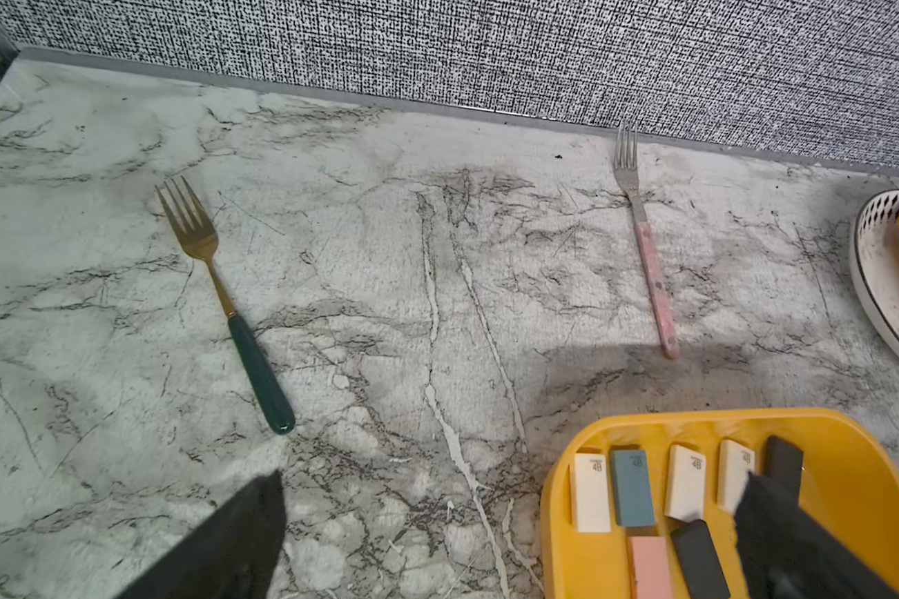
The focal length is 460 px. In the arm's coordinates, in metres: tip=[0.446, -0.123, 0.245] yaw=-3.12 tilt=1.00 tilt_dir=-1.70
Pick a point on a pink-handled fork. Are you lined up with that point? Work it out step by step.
Pink-handled fork: pixel (625, 145)
Spot straight below the gripper: (417, 511)
Offset right in the image ~ 0.177 m
Offset up in the image ~ 0.296 m
Image right, in the arm's axes = (cos(yaw), sin(yaw)) = (cos(-3.12), sin(-3.12)) = (-1.000, -0.022)
Image up, in the arm's axes = (-sin(yaw), cos(yaw)) = (0.022, -1.000)
Move = offset right * image right + offset up * image up = 0.177 * (-1.000, -0.022) + 0.296 * (0.022, -1.000) = (-0.170, -0.300) m
New position = tip + move = (0.446, -0.123) + (-0.170, -0.300) = (0.276, -0.423) m
Length of the move = sqrt((-0.170)**2 + (-0.300)**2) = 0.345 m
Lined up (within 0.02 m)? 0.345 >= 0.02, so no
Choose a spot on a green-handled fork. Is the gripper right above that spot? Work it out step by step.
Green-handled fork: pixel (192, 226)
Spot straight below the gripper: (417, 511)
Offset right in the image ~ -0.178 m
Offset up in the image ~ 0.170 m
Image right, in the arm's axes = (cos(yaw), sin(yaw)) = (cos(-3.12), sin(-3.12)) = (-1.000, -0.022)
Image up, in the arm's axes = (-sin(yaw), cos(yaw)) = (0.022, -1.000)
Move = offset right * image right + offset up * image up = -0.178 * (-1.000, -0.022) + 0.170 * (0.022, -1.000) = (0.182, -0.166) m
New position = tip + move = (0.446, -0.123) + (0.182, -0.166) = (0.628, -0.289) m
Length of the move = sqrt(0.182**2 + (-0.166)**2) = 0.246 m
Lined up (within 0.02 m)? 0.246 >= 0.02, so no
